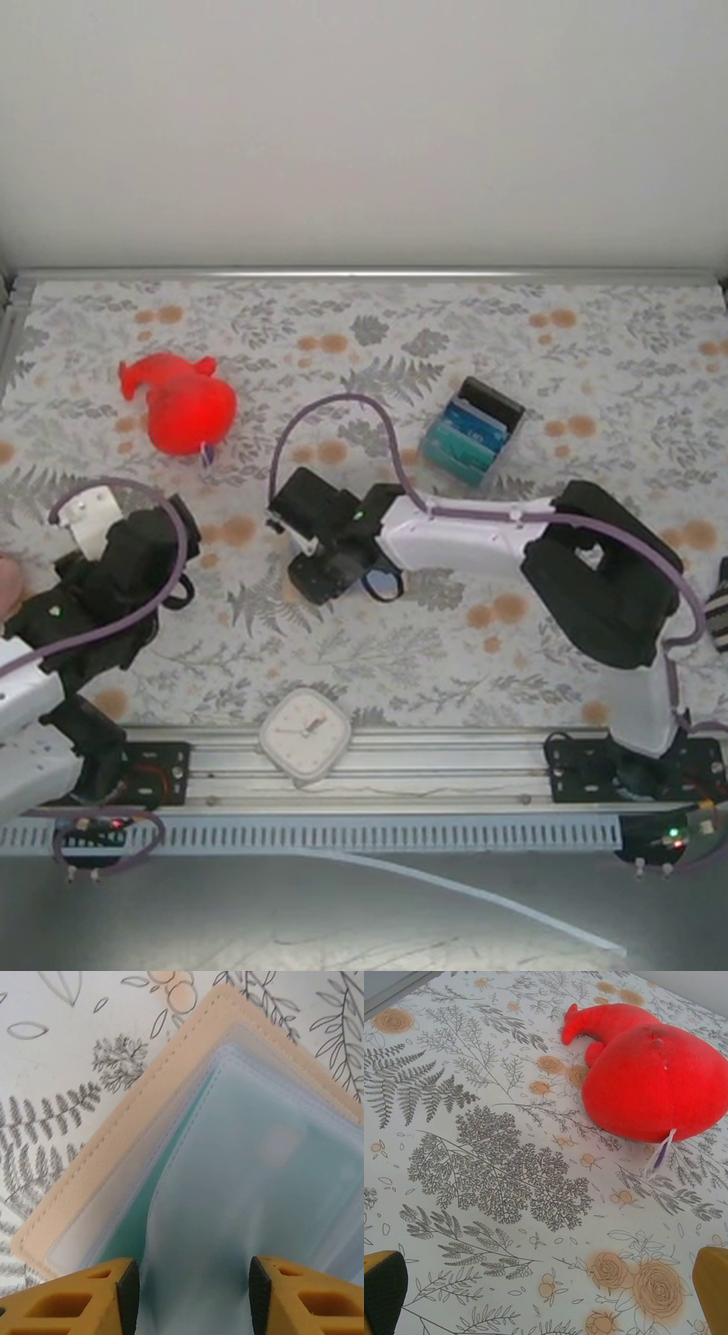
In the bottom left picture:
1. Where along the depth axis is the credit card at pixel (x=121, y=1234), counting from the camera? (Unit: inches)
4.1
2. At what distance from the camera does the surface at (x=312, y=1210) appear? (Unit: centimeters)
9.7
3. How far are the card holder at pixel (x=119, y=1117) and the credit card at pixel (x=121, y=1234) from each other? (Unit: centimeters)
3.8
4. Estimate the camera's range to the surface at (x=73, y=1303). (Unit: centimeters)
7.3
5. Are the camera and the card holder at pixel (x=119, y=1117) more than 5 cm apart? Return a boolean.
True
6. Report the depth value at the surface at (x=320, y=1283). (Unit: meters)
0.072
